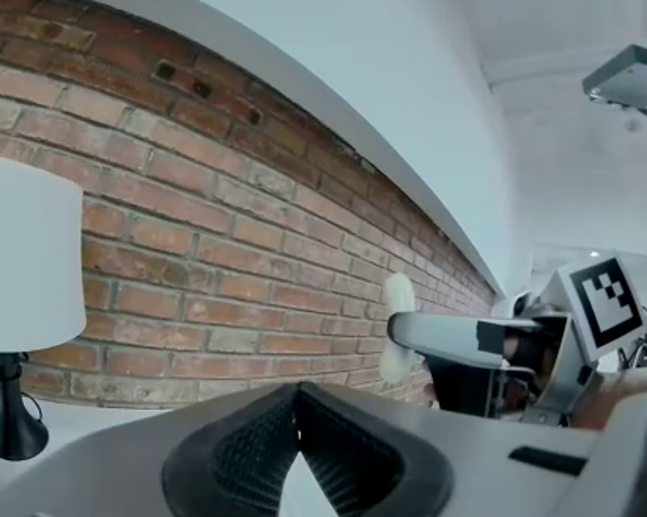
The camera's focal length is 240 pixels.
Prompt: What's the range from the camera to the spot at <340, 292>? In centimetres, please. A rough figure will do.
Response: Its depth is about 65 cm.

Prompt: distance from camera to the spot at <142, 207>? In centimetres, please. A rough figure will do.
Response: Maybe 32 cm.

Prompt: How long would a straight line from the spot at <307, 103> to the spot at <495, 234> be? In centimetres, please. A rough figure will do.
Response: Close to 154 cm.

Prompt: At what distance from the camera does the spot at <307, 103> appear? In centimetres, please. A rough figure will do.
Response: The camera is 44 cm from the spot at <307, 103>.

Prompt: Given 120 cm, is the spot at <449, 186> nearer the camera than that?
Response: Yep

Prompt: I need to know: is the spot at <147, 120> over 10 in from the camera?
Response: Yep

